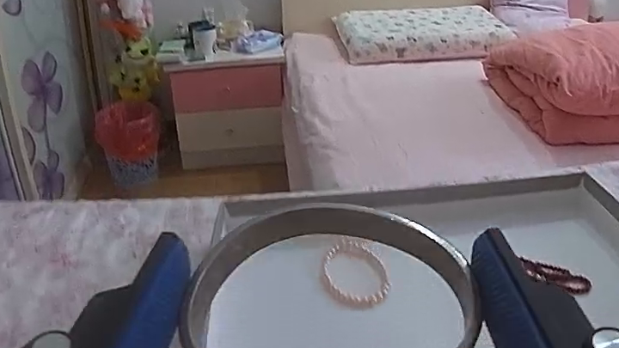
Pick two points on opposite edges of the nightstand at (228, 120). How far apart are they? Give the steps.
True size ≈ 46.7 cm
Opposite edges: (223, 50), (232, 165)
Size in pixels = √((232 - 223)² + (165 - 50)²) = 115 px
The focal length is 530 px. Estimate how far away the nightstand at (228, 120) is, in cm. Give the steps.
Distance = focal length · true size / size in pixels = 530 · 46.7 / 115 = 215.2 cm
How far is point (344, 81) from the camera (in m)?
1.730
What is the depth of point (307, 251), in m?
0.404
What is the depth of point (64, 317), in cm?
32.2
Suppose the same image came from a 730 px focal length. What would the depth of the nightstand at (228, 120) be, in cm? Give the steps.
Distance = focal length · true size / size in pixels = 730 · 46.7 / 115 = 296.4 cm
